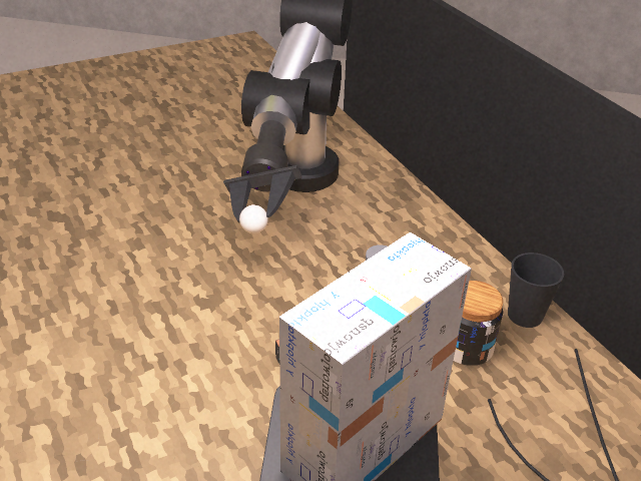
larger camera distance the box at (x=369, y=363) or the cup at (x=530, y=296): cup
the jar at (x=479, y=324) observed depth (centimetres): 96.6
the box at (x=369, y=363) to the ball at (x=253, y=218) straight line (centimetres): 51.8
